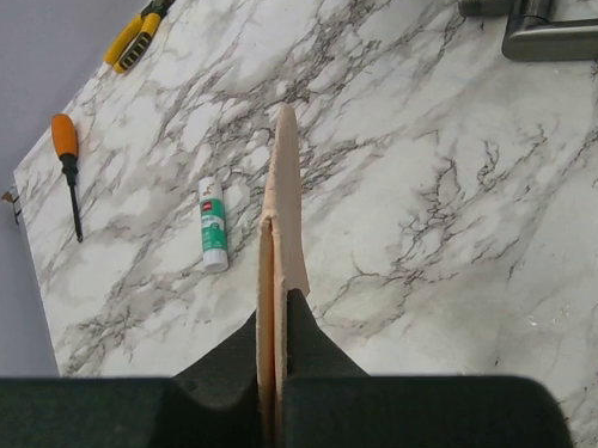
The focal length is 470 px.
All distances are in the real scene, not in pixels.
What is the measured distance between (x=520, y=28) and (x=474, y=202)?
109 mm

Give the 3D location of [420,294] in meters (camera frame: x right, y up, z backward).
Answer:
(0.076, -0.044, -0.290)

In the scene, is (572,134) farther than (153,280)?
No

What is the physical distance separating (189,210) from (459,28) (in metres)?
0.270

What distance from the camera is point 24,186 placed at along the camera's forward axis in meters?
0.631

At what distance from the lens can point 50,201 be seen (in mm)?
580

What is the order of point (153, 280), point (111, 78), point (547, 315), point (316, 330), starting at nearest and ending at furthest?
1. point (316, 330)
2. point (547, 315)
3. point (153, 280)
4. point (111, 78)

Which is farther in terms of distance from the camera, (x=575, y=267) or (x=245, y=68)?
(x=245, y=68)

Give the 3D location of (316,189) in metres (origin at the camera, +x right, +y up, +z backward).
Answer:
(0.013, 0.026, -0.362)

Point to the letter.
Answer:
(281, 202)

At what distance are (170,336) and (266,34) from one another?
0.297 m

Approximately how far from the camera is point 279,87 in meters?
0.424

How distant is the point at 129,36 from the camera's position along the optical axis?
23.38 inches

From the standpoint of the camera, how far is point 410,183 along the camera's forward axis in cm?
32.0

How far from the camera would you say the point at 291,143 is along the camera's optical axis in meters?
0.155

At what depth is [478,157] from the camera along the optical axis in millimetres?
299

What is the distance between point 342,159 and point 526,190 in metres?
0.134

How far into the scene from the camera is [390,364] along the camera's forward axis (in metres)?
0.284
